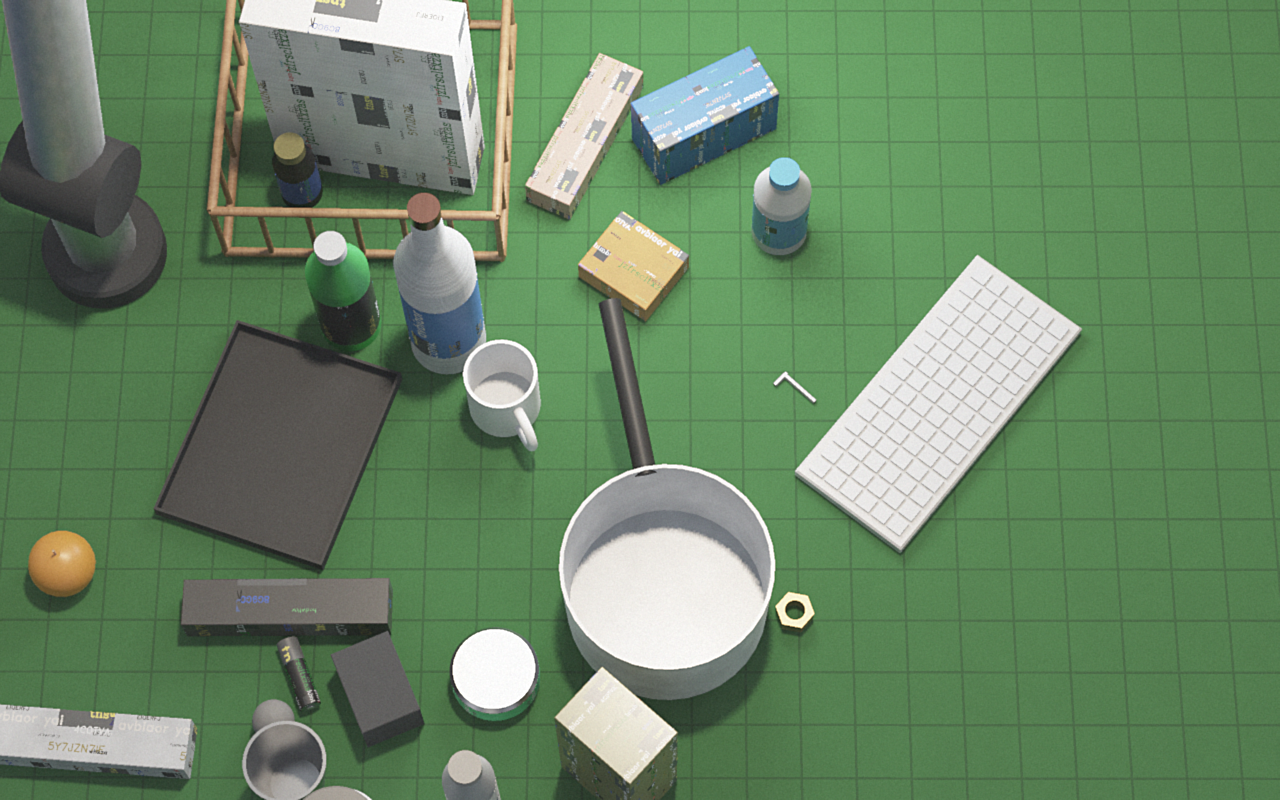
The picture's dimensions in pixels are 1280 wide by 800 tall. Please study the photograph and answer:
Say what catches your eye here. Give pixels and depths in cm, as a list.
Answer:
- bottle (469, 778): 236.8 cm

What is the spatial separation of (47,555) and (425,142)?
548mm

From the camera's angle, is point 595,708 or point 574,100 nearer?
point 595,708

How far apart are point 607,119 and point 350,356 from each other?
14.27 inches

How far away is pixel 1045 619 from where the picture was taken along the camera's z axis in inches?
101.43

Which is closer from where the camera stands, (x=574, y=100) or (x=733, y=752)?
(x=733, y=752)

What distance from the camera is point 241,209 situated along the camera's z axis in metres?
2.633

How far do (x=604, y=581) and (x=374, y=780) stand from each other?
0.957ft

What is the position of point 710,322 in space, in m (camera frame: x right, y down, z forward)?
(0.071, -0.078, 2.697)

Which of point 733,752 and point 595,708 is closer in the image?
point 595,708

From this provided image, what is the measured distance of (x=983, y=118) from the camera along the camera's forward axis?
278.1 cm

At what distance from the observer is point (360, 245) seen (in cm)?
269.5

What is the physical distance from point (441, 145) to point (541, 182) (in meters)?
0.118

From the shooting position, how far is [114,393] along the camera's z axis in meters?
2.673

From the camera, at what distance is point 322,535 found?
2.612 m

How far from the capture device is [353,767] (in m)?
2.527

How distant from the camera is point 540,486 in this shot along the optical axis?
2632 millimetres

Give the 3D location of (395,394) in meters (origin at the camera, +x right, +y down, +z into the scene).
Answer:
(-0.244, -0.005, 2.667)
